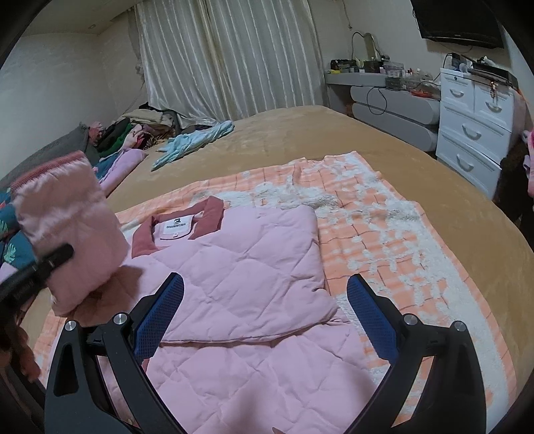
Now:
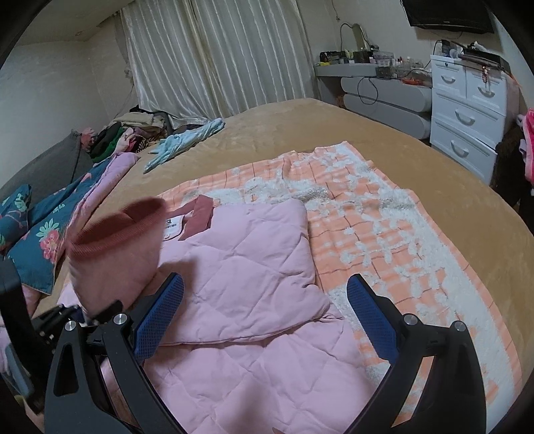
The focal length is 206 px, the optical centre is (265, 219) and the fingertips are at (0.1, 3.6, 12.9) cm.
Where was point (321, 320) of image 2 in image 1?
[329, 324]
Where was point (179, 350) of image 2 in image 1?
[187, 348]
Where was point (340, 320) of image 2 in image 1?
[347, 324]
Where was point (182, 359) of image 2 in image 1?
[190, 357]
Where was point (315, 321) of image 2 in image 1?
[323, 324]
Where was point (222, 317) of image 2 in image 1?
[233, 317]
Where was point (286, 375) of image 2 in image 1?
[294, 374]
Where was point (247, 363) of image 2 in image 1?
[255, 363]
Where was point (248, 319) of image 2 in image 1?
[259, 320]
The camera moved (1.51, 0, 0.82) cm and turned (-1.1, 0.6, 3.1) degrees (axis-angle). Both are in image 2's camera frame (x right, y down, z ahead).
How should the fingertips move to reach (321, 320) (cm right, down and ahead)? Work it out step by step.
In image 1: (329, 324)
Lens distortion: too large to triangulate
Depth by eye ≈ 19.2 cm
Right of the camera ≈ 5.9 cm
Down from the camera ≈ 10.8 cm
Offset = (right, down, depth) - fingertips = (5.9, 10.8, 19.2) - (0.1, 3.6, 12.9) = (5.8, 7.2, 6.3) cm
Would the fingertips close on that exact spot? no
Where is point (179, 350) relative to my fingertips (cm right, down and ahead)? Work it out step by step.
In image 1: (187, 348)
Lens distortion: too large to triangulate
Depth by eye ≈ 19.8 cm
Right of the camera ≈ -10.6 cm
Down from the camera ≈ 16.2 cm
Offset = (right, down, depth) - fingertips = (-10.6, 16.2, 19.8) - (0.1, 3.6, 12.9) = (-10.7, 12.6, 6.9) cm
Would the fingertips close on that exact spot? no
